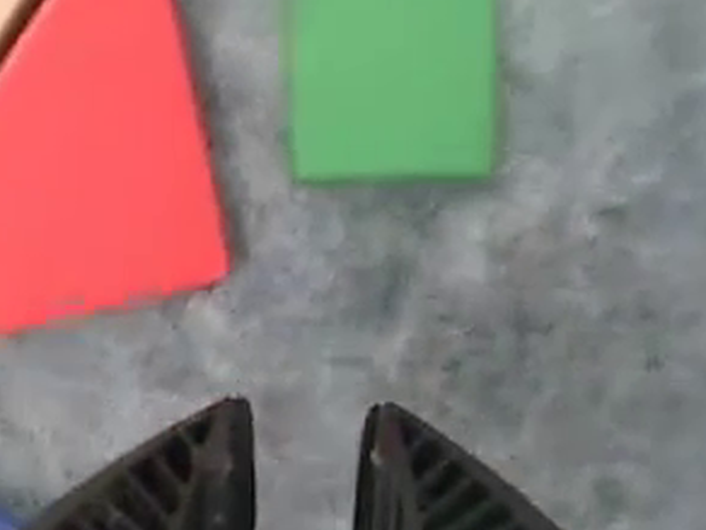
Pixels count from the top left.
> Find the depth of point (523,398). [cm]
20.5 centimeters
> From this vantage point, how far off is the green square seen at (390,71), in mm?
189 millimeters
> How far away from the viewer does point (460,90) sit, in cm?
19.2 centimeters
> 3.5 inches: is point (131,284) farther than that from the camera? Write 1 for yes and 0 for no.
1
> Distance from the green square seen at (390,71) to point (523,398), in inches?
2.6 inches
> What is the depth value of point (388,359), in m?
0.199 meters
